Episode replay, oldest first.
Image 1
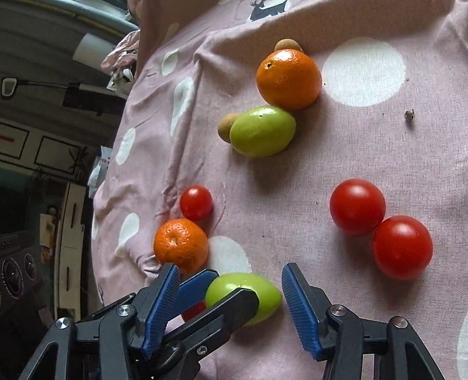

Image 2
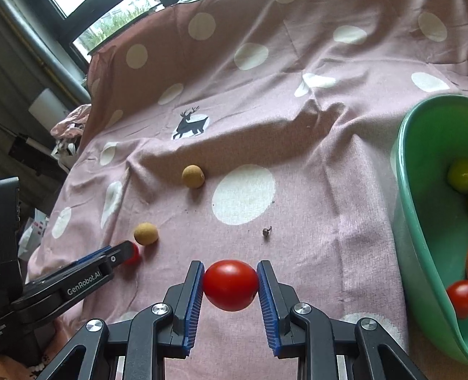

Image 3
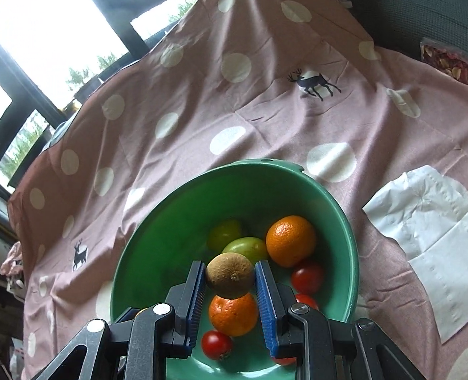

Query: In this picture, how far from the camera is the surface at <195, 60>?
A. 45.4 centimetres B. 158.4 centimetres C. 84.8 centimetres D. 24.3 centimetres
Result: A
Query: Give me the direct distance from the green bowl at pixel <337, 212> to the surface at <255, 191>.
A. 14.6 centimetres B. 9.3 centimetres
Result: B
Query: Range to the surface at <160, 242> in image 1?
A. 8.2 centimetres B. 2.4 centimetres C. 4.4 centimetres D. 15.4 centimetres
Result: D
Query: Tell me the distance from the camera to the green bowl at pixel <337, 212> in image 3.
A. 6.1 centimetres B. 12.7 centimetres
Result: B
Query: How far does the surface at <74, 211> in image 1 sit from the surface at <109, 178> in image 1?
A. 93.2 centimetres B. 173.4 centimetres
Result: B
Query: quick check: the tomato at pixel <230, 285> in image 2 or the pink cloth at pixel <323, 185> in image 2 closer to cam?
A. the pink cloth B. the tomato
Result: B
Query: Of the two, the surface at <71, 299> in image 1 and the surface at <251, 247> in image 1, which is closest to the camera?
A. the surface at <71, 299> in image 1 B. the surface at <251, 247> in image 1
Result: B
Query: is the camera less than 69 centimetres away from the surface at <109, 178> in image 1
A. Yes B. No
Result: A
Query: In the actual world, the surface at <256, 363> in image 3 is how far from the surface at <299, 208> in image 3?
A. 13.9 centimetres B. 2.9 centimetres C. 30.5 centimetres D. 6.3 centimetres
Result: A
